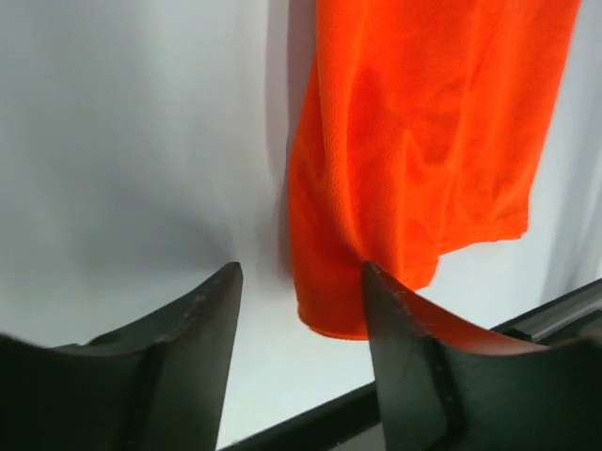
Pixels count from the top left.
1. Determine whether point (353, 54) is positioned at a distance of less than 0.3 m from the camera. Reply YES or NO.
YES
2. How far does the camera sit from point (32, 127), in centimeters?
10.3
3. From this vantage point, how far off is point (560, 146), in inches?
10.3
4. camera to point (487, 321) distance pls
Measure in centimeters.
28.0
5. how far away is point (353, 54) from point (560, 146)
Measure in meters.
0.213
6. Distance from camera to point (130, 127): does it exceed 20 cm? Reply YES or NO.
NO
